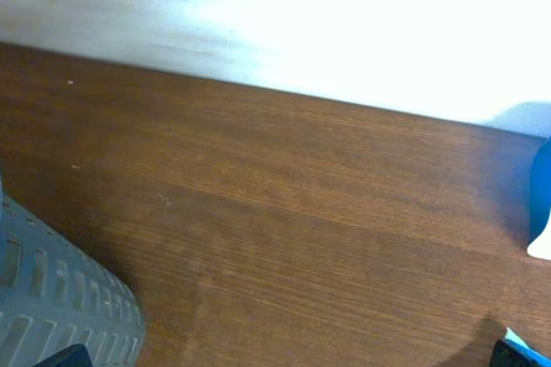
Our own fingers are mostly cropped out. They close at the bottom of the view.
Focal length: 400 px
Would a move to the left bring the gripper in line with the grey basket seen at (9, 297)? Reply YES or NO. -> YES
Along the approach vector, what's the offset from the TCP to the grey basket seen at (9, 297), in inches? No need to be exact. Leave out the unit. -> 3
